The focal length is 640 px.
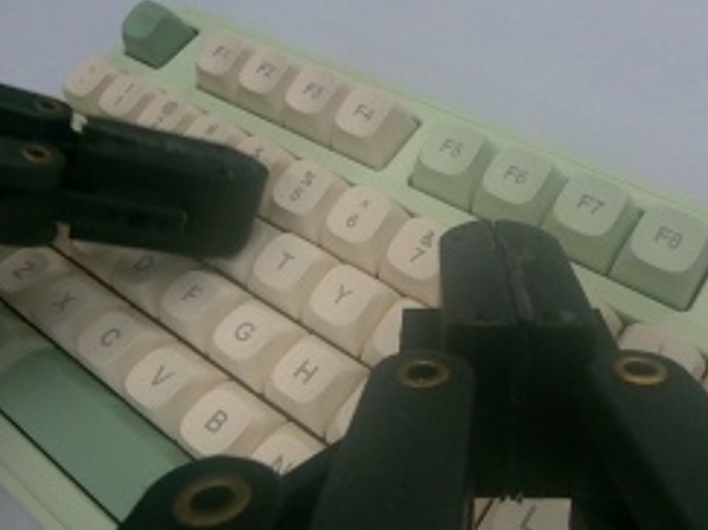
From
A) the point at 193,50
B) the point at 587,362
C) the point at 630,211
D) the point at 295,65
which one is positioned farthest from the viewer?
the point at 193,50

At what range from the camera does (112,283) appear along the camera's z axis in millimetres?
172

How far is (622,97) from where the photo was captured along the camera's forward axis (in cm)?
20.6

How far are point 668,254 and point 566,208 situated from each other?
0.025 meters

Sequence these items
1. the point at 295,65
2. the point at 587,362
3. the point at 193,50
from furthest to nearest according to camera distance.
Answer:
the point at 193,50 → the point at 295,65 → the point at 587,362

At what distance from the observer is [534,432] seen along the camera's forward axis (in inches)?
2.95

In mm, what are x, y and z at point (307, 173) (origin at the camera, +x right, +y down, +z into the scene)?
(-11, -24, 167)

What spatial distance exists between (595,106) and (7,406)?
0.623 ft

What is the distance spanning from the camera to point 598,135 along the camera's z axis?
0.199 meters

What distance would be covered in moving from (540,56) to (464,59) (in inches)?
1.11

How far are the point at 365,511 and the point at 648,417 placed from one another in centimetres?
3.0

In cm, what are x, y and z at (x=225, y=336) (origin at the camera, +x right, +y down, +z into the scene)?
(-2.9, 1.6, 15.1)

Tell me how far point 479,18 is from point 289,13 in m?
0.082

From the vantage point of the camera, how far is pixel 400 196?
0.165m

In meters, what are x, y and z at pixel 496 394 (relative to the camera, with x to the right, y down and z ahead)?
(0.017, 0.016, 0.075)

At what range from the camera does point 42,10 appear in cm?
32.0

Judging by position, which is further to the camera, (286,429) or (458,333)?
(286,429)

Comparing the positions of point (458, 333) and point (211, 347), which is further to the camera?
point (211, 347)

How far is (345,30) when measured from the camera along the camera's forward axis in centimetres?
26.1

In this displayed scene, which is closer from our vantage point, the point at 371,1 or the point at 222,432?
the point at 222,432

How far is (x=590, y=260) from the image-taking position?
0.137 metres

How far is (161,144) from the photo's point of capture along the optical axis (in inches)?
5.83
